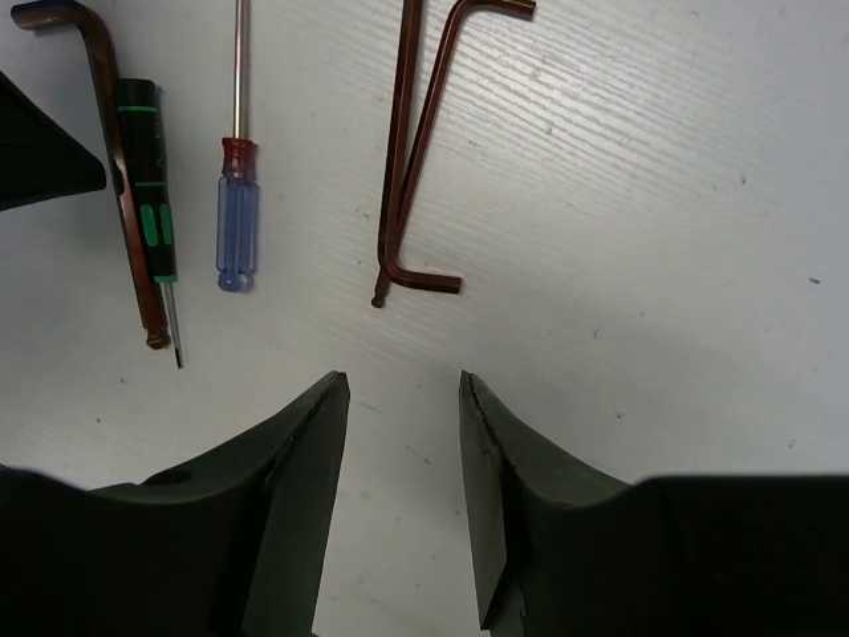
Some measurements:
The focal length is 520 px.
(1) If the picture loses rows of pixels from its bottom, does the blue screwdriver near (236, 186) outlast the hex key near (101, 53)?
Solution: no
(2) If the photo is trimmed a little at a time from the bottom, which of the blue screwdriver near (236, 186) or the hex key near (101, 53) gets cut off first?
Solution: the blue screwdriver
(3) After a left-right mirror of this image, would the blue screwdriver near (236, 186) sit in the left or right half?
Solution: right
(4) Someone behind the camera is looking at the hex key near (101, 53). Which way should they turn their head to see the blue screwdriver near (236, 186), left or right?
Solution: right
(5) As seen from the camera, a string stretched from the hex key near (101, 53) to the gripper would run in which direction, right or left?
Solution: right
